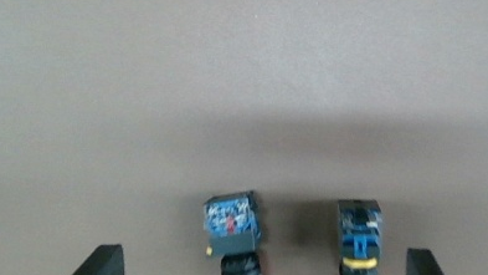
(1) State the lateral offset of the red button near 236,248 with respect to the gripper tips. Answer in cm. Leave out the unit. Count right as positive.
Solution: -3.4
(2) How much further along its pointing direction must the tool tip go to reach the level of the red button near 236,248? Answer in cm. Leave out the unit.
Solution: 17.3
